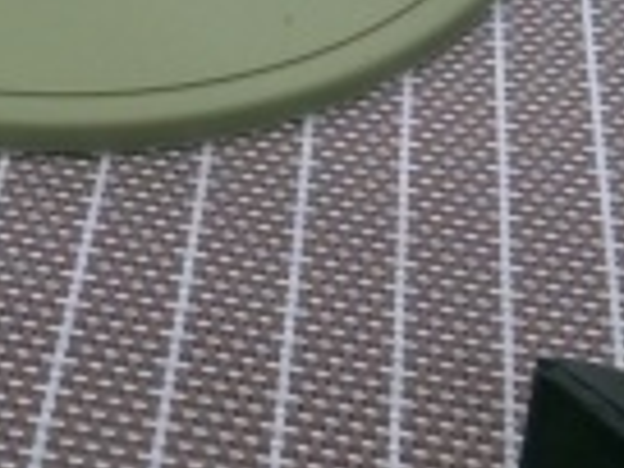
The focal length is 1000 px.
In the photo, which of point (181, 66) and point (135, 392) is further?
point (181, 66)

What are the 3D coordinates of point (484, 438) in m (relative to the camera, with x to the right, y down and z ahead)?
(0.019, 0.023, 0.116)

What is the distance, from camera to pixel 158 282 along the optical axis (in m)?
0.120

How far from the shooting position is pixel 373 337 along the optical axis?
0.398 ft

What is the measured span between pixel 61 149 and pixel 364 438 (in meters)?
0.053

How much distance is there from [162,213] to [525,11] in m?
0.066

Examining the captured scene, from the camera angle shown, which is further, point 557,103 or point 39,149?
point 557,103

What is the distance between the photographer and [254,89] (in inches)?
5.35

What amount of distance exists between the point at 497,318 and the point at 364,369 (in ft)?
0.060

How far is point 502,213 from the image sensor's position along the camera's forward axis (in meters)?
0.137

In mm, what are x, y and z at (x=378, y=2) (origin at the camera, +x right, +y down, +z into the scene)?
(8, -32, 149)

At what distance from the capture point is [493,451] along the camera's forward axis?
0.379 feet

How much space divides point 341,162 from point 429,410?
36mm

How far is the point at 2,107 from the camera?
4.95 inches

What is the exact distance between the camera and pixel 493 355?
0.123m

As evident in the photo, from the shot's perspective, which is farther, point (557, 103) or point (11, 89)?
point (557, 103)

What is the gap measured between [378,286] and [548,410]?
3.9 cm

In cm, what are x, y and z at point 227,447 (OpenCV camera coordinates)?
(-0.9, 2.3, 10.9)

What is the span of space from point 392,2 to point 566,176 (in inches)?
1.33

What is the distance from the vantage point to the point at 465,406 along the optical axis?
11.8cm

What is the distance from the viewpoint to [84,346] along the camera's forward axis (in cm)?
11.3
